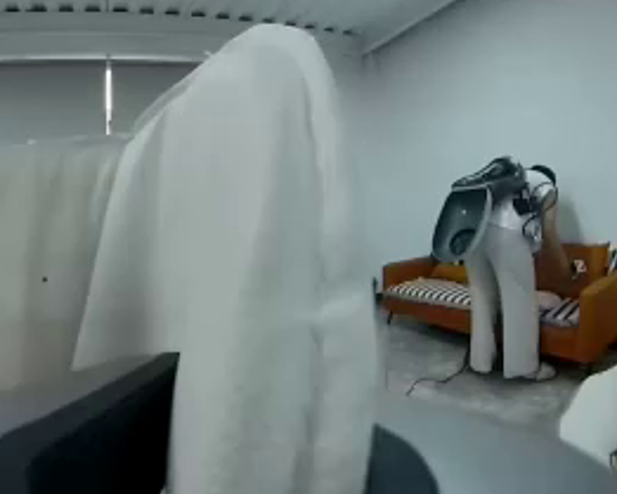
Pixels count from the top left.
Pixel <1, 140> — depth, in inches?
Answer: About 84.9 in from the camera.
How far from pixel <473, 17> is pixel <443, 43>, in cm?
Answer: roughly 36.5 cm
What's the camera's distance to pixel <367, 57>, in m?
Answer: About 3.611 m.
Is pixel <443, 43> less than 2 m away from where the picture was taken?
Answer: No.
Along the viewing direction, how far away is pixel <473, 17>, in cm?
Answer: 254.1 cm or so.
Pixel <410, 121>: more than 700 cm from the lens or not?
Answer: No.
